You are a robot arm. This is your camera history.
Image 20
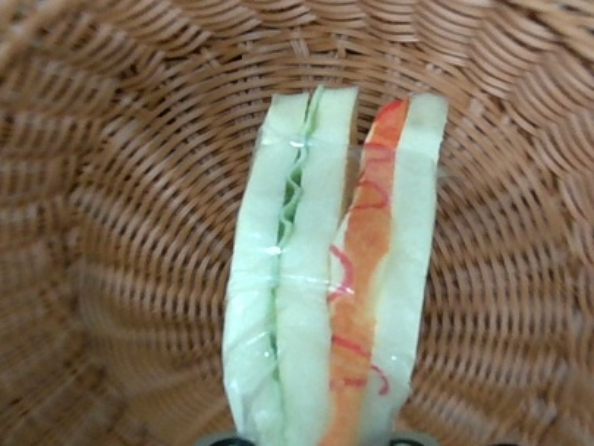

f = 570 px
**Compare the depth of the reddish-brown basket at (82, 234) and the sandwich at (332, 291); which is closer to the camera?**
The sandwich is closest.

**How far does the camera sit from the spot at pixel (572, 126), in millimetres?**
That's 189 millimeters.

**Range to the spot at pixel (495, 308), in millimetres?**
234 millimeters, roughly.

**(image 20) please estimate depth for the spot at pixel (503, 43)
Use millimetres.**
Close to 181 millimeters.

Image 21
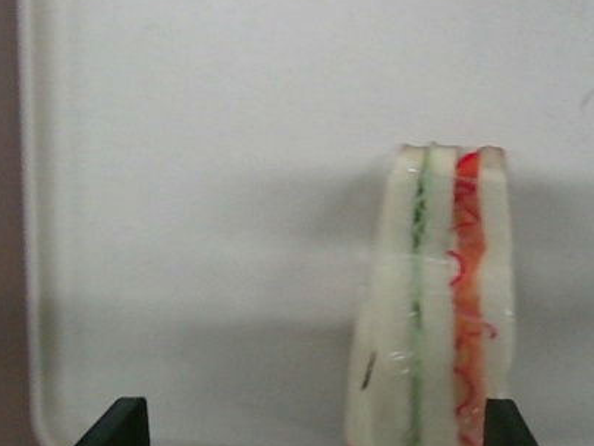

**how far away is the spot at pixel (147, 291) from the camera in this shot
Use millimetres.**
About 282 millimeters.

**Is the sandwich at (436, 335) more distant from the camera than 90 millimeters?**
yes

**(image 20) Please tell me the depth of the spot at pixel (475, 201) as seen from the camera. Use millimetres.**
Somewhere near 221 millimeters.

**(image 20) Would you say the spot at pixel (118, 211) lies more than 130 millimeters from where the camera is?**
yes

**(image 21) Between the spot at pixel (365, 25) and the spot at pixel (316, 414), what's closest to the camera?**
Looks like the spot at pixel (365, 25).

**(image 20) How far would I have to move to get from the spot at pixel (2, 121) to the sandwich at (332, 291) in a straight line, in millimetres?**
approx 150 millimeters

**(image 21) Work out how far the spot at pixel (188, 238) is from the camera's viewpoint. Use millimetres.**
The camera is 274 millimeters from the spot at pixel (188, 238).

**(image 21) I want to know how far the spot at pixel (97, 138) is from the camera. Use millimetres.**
Roughly 268 millimeters from the viewpoint.

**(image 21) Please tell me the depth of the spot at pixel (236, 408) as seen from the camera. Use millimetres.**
Looks like 291 millimeters.

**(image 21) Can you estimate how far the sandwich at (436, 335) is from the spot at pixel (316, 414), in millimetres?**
111 millimeters

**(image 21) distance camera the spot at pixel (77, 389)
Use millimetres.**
About 297 millimeters from the camera.

